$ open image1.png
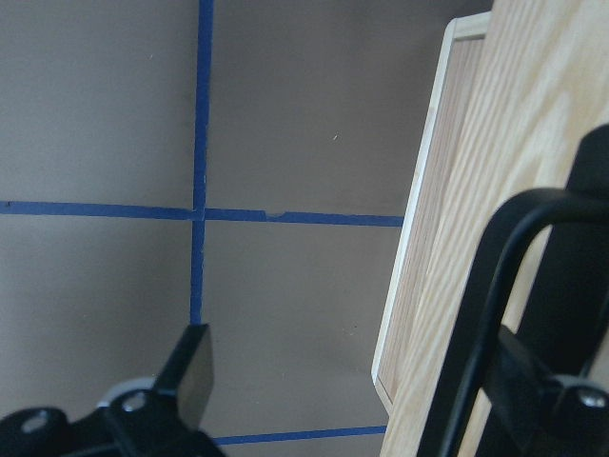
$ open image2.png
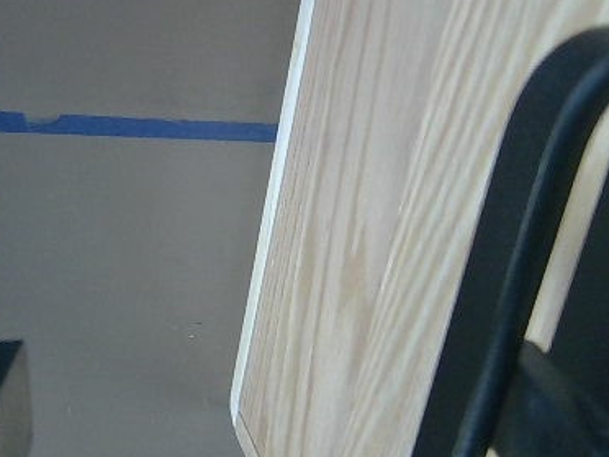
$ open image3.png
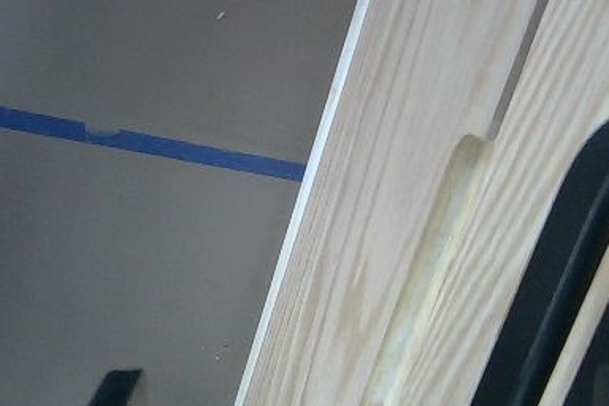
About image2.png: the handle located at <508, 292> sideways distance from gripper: 0.039 m right
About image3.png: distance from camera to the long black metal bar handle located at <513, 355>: 0.146 m
